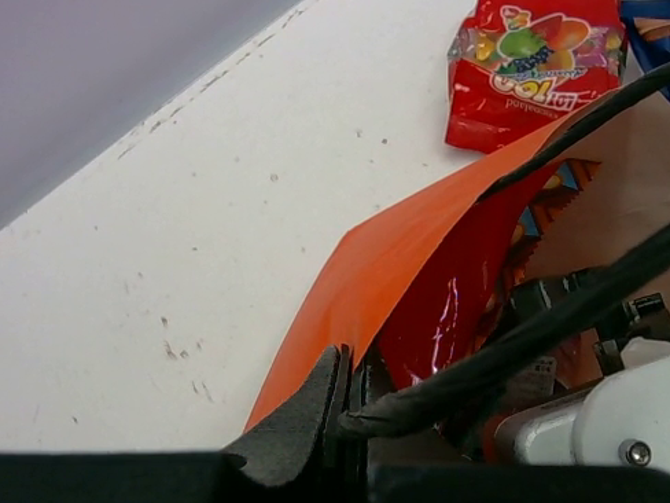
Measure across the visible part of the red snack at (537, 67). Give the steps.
True size: about 13.8 cm
Opposite edges: (449, 63), (620, 72)
Apparent size = sqrt((620 - 449)^2 + (72 - 63)^2) = 171 px
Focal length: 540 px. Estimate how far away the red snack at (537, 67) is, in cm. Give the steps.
Depth = focal length * true size / apparent size = 540 * 13.8 / 171 = 43.6 cm
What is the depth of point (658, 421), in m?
0.106
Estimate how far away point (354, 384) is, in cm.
11.5
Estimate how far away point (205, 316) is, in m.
0.460
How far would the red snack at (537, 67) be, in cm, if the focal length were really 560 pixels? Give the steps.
Depth = focal length * true size / apparent size = 560 * 13.8 / 171 = 45.2 cm
